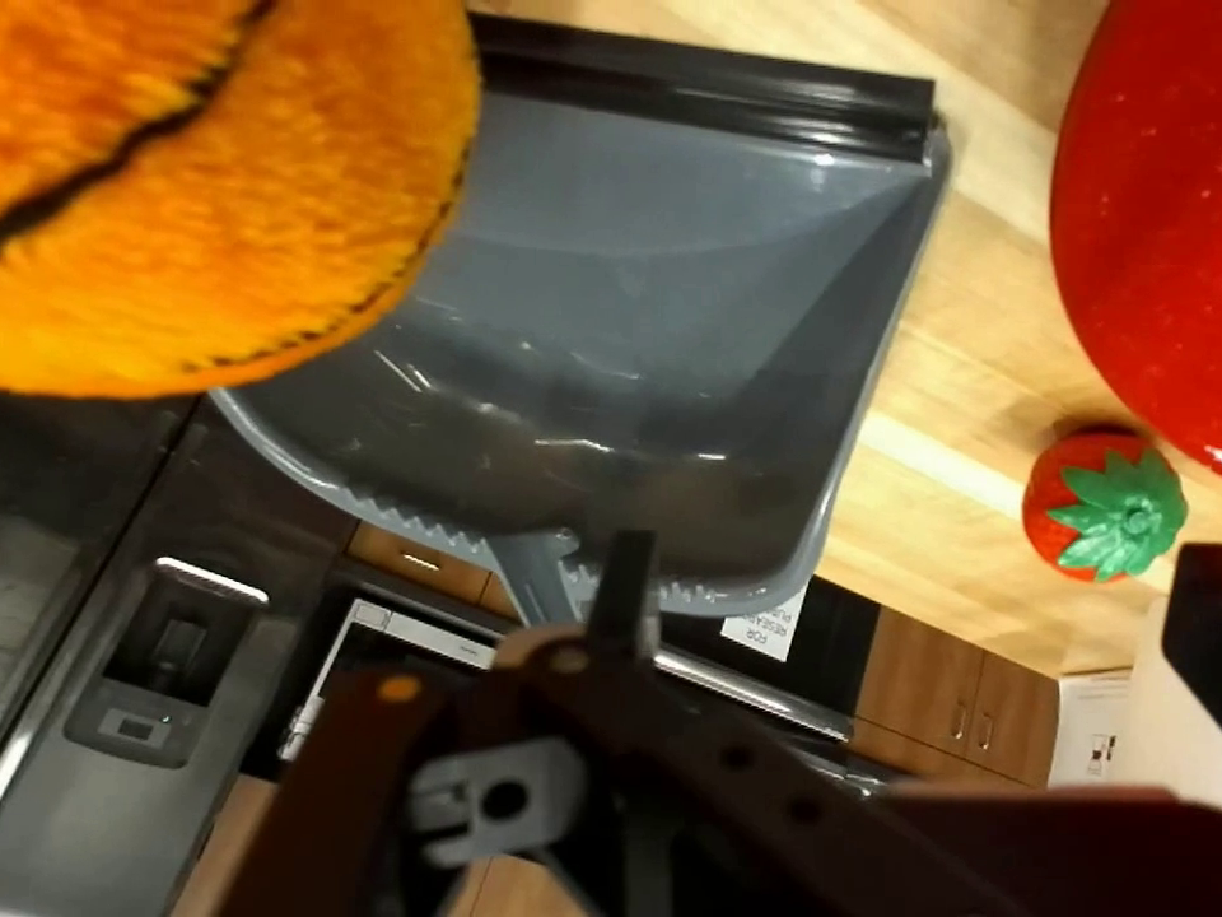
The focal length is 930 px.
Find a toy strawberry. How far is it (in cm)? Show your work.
Location: (1105, 510)
Opposite edges: (1047, 447), (1155, 561)
Size in the image = sqrt((1155 - 1047)**2 + (561 - 447)**2) = 157 px
Real size ~ 4.3 cm
Distance = focal length * real size / size in the image = 930 * 4.3 / 157 = 25.5 cm
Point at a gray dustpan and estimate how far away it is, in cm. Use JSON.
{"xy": [639, 331], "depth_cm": 30.2}
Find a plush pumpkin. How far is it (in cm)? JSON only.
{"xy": [208, 191], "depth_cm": 12.7}
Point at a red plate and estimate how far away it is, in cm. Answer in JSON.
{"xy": [1150, 256], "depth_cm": 17.4}
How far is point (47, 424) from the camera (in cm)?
197.2
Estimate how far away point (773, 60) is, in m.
0.18
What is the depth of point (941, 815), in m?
0.09
